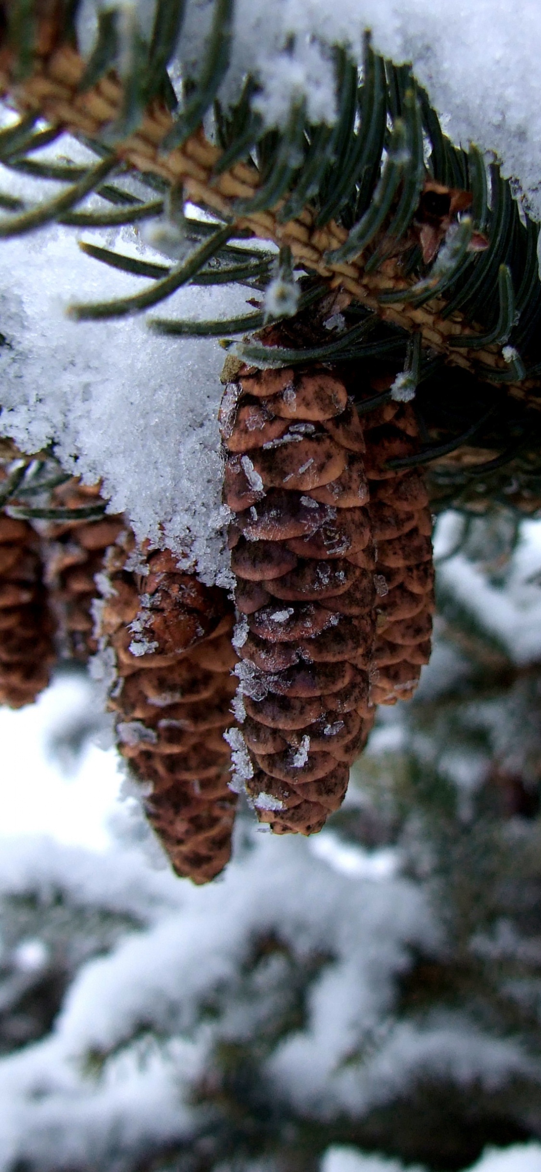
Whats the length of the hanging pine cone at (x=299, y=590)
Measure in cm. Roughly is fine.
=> Around 6 centimeters, longest side.
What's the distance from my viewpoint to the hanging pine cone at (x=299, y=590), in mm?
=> The camera is 129 millimeters from the hanging pine cone at (x=299, y=590).
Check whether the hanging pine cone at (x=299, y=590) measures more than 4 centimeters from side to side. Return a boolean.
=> false
